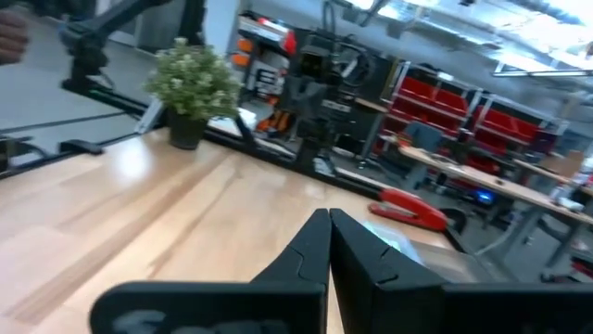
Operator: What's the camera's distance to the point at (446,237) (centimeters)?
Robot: The point at (446,237) is at a depth of 68.1 cm.
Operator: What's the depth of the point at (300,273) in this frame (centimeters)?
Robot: The z-distance from the camera to the point at (300,273) is 6.2 cm.
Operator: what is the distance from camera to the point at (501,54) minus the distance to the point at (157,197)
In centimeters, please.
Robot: Along the optical axis, the point at (501,54) is offset behind the point at (157,197) by 380.6 cm.
